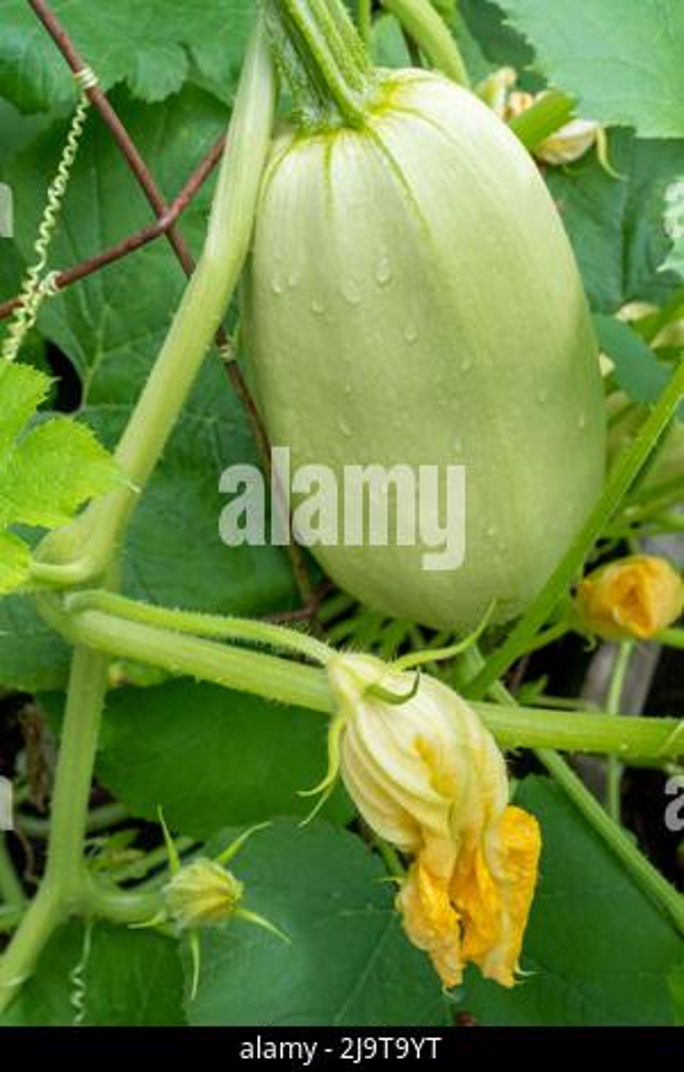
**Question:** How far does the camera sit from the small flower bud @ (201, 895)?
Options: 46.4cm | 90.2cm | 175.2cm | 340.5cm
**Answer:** 90.2cm

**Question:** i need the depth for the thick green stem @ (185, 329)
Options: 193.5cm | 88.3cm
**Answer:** 88.3cm

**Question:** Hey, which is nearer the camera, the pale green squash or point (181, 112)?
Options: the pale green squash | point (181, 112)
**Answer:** the pale green squash

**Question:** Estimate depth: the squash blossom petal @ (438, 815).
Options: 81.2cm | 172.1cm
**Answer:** 81.2cm

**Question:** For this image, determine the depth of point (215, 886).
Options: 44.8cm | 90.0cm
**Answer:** 90.0cm

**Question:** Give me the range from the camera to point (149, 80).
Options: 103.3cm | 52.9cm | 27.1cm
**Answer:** 103.3cm

